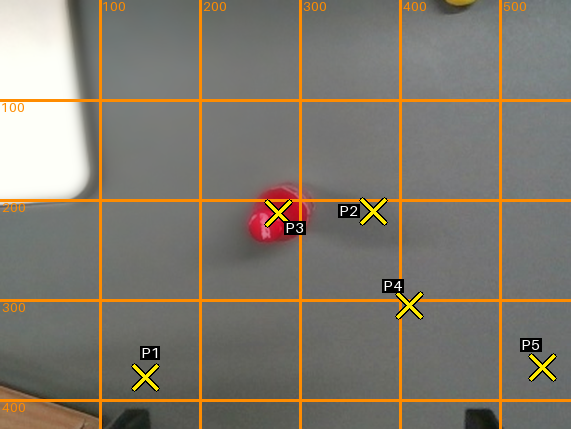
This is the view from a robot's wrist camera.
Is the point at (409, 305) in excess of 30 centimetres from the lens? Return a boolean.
True

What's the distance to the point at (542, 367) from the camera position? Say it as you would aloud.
Sixty centimetres.

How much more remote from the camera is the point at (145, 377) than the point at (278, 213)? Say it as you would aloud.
Twenty-three centimetres.

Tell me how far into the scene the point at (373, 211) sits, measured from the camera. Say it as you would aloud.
Sixty-one centimetres.

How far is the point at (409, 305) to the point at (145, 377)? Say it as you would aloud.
Thirty-three centimetres.

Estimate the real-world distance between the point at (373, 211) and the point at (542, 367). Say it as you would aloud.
Twenty-eight centimetres.

